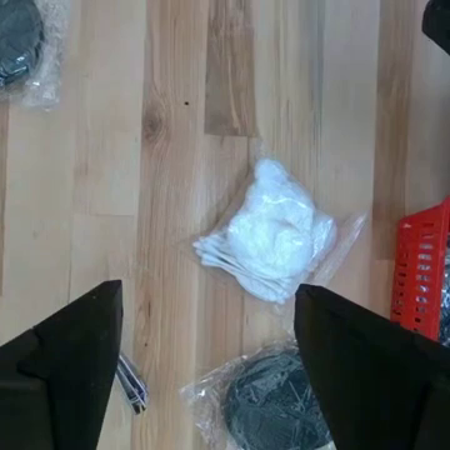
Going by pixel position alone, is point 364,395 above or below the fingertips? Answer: In the camera image, point 364,395 is below the fingertips.
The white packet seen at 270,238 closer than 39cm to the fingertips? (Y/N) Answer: Y
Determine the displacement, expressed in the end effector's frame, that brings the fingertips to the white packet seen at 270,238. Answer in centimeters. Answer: It's 5.3cm right, 4.4cm down and 15.0cm forward in the gripper's frame.
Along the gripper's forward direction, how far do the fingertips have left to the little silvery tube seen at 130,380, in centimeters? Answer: 11.7cm along the approach axis.
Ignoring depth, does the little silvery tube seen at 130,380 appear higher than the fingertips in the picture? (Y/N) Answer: N.
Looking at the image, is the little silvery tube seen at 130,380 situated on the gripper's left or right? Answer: My answer: left.
